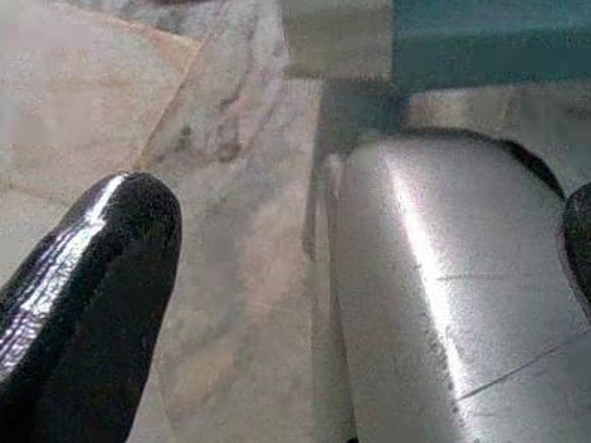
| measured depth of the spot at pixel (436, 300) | 5.2 inches |
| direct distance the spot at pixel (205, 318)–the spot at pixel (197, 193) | 4.9 inches |
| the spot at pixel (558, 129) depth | 23.0 inches |
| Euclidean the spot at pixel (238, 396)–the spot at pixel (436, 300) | 16.3 inches |
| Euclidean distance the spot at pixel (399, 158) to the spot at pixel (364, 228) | 1.2 inches |
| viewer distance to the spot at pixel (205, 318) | 21.6 inches |
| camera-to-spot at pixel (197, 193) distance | 23.7 inches |
